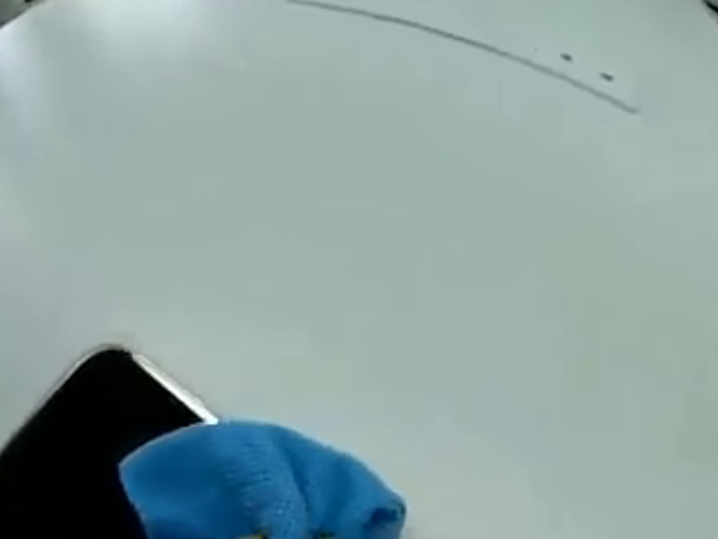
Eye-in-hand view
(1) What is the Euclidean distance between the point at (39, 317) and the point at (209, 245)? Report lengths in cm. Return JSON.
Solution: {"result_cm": 8.6}
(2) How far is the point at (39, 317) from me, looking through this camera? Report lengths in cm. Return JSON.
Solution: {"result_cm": 17.6}
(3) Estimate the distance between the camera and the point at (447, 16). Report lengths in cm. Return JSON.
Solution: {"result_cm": 35.1}
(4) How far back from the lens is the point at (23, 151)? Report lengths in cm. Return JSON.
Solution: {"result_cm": 25.9}
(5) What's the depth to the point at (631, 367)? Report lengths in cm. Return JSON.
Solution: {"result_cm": 16.5}
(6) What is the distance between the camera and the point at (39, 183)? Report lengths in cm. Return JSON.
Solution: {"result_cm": 23.5}
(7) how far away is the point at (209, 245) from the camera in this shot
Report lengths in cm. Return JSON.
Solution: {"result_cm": 19.9}
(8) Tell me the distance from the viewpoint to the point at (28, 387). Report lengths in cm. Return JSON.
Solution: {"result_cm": 15.5}
